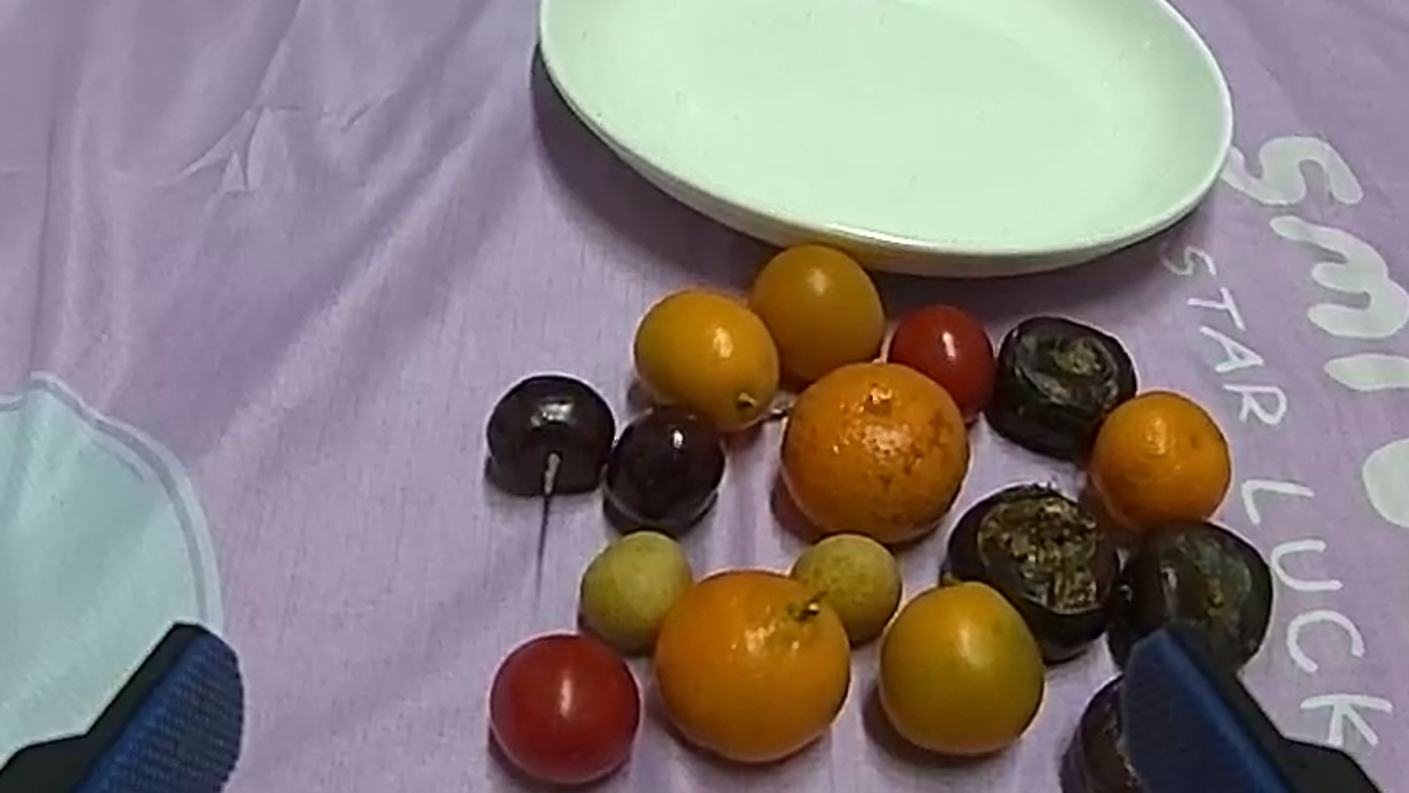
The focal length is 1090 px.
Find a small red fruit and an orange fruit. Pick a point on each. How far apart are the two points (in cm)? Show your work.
Small red fruit: at (565, 694), depth ≈ 20.3 cm
Orange fruit: at (751, 654), depth ≈ 20.6 cm
Gap in the image plane ≈ 3.7 cm
Depth gap = 20.6 − 20.3 = 0.3 cm
Distance = √(gap in the image plane² + depth gap²) = √(3.7² + 0.3²) = 3.7 cm
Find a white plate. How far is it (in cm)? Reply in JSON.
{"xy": [908, 78], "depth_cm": 40.4}
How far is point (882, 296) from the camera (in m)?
0.32
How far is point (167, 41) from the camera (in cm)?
42.7
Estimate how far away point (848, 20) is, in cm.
43.3
